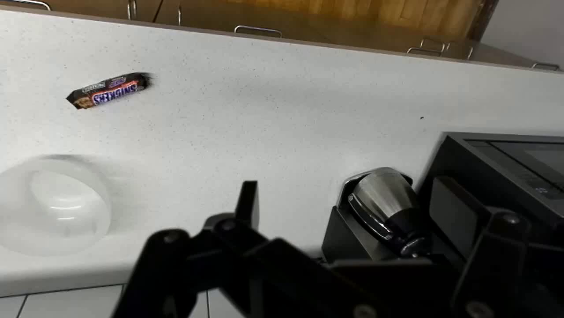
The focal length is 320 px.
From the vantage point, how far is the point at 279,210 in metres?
0.83

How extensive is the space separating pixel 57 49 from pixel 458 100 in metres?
0.81

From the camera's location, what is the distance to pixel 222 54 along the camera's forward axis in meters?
0.57

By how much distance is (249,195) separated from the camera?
141mm

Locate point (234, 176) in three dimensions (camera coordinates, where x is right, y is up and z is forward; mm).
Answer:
(-113, -38, 730)

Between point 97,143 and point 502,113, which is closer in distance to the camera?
point 97,143

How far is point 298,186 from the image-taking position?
79.7 centimetres

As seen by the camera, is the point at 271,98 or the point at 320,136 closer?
the point at 271,98

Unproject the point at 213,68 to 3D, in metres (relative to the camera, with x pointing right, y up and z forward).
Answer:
(-0.128, 0.164, 0.585)

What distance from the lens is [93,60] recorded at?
0.53 meters

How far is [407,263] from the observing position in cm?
9.9

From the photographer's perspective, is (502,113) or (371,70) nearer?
(371,70)

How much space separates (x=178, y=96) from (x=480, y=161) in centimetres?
64.3

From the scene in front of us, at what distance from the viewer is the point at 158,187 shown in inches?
27.49

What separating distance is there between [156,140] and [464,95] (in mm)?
694

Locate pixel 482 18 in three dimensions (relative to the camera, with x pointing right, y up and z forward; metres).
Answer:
(0.590, 0.420, 0.966)

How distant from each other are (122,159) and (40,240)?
24.4 cm

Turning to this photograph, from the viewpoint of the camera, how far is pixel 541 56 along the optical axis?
88.5 centimetres

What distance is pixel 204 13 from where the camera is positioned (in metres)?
0.62

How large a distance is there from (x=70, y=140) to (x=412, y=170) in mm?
782

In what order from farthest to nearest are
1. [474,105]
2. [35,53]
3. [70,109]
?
[474,105]
[70,109]
[35,53]

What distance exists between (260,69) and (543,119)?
79.4 centimetres

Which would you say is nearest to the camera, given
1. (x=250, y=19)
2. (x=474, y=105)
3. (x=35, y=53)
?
(x=35, y=53)
